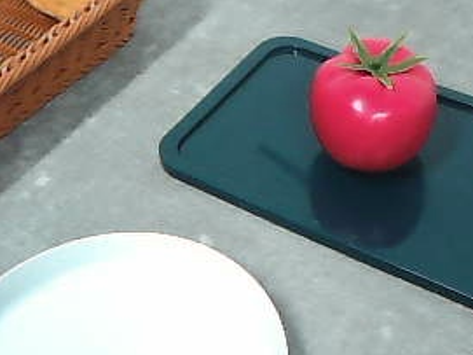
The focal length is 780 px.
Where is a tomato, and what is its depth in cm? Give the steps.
Location: (374, 95)
Edge pixels: (363, 170), (381, 39)
Span in the image = sqrt((381 - 363)^2 + (170 - 39)^2) = 132 px
Actual span ≈ 8.3 cm
Distance = focal length * actual span / span in the image = 780 * 8.3 / 132 = 49.0 cm
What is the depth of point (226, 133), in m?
0.536
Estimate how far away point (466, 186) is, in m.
0.494
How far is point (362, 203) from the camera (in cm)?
48.7
